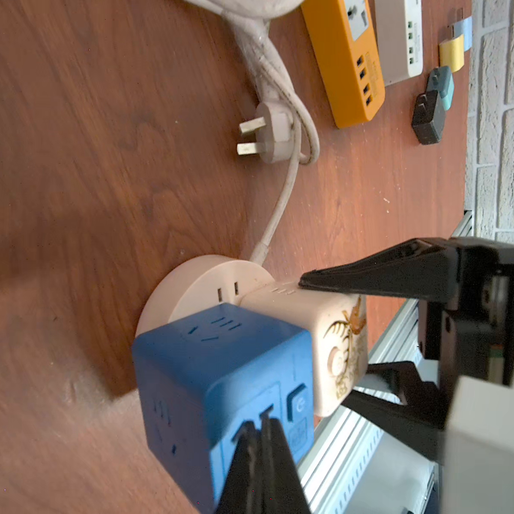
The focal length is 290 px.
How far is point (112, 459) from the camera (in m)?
0.16
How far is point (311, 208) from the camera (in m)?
0.26
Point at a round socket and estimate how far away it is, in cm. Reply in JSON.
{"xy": [201, 285], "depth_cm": 15.7}
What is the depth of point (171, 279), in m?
0.16
